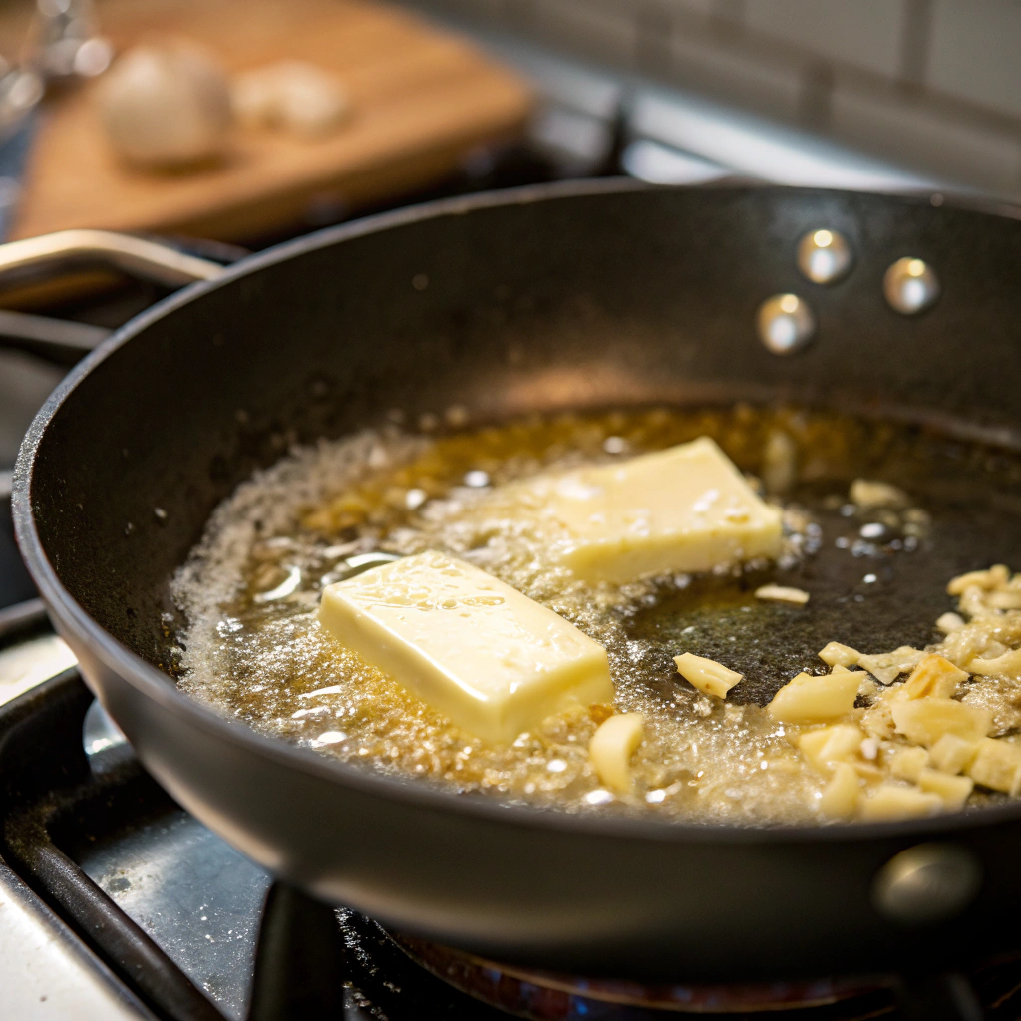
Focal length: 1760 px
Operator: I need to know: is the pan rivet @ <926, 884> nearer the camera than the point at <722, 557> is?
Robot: yes
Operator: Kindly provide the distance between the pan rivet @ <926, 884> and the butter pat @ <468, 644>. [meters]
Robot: The distance is about 0.097 m.
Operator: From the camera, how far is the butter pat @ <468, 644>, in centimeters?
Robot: It's 32.7 cm away.
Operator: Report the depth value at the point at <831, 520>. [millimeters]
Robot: Estimated at 379 mm.
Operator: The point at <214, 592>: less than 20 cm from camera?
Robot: no
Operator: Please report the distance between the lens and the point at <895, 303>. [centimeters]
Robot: It's 40.7 cm away.
